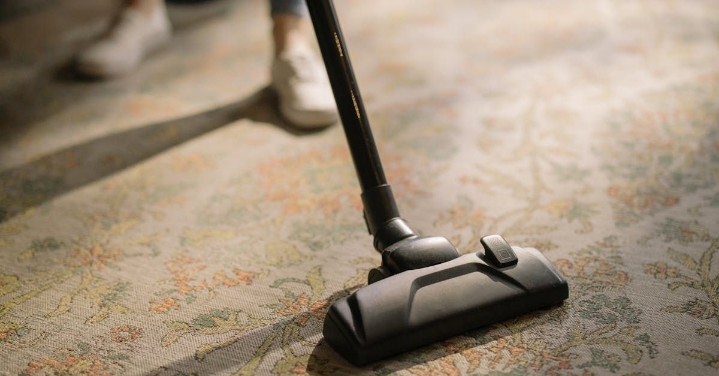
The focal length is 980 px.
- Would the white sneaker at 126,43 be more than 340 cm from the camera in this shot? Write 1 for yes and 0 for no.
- 0
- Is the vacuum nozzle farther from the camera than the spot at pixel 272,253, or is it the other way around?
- The spot at pixel 272,253 sits farther back.
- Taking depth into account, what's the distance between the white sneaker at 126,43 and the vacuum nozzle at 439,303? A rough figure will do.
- Around 102 cm, point to point.
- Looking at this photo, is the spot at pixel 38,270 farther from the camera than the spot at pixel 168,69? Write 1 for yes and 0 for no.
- 0
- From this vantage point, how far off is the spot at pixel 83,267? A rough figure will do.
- Maybe 112 cm.
